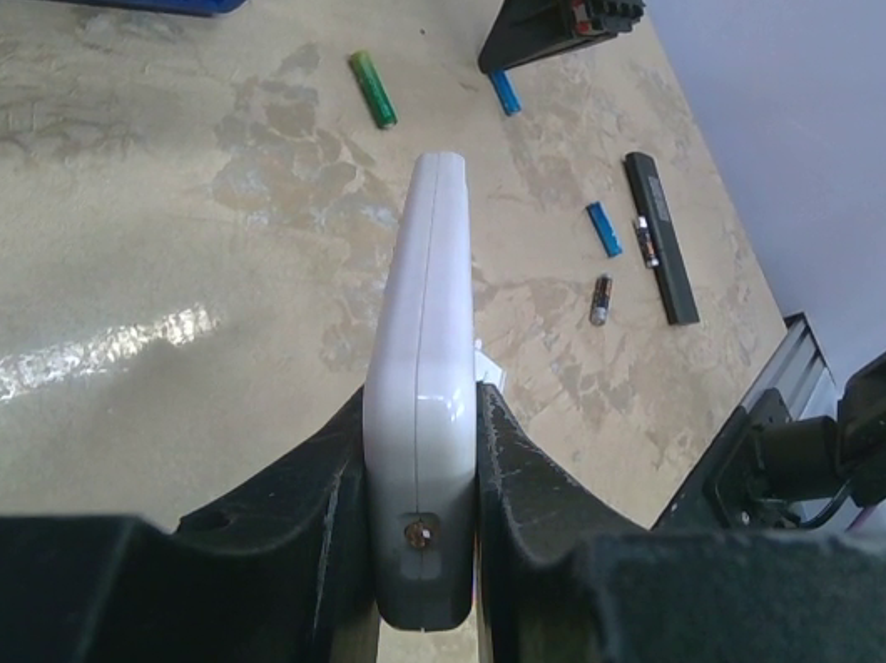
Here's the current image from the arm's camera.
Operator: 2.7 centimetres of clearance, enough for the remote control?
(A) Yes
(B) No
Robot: A
